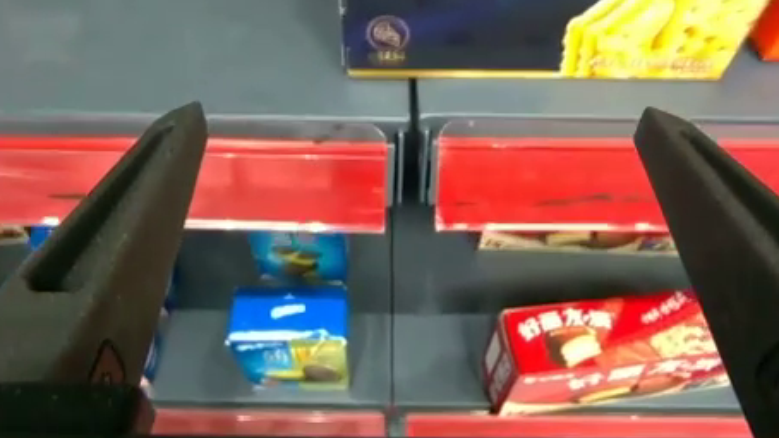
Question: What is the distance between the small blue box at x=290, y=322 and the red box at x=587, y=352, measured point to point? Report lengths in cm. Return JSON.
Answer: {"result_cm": 24.3}

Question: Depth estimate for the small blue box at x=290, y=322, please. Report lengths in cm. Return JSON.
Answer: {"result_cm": 45.2}

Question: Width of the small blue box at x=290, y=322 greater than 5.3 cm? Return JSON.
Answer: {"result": true}

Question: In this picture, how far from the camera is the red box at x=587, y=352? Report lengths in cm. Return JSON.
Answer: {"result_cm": 45.2}

